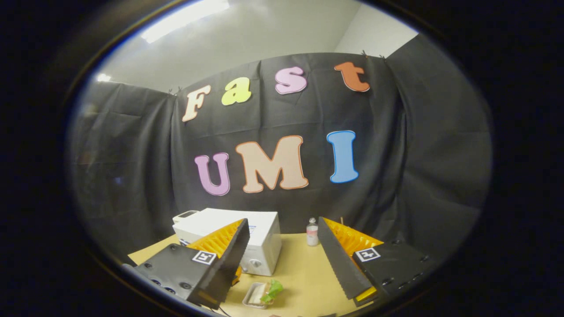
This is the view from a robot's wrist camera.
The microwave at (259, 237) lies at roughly 15 inches from the camera.
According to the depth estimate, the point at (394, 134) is 24 inches from the camera.
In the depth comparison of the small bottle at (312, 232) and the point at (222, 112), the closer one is the small bottle at (312, 232).
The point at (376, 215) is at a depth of 25 inches.
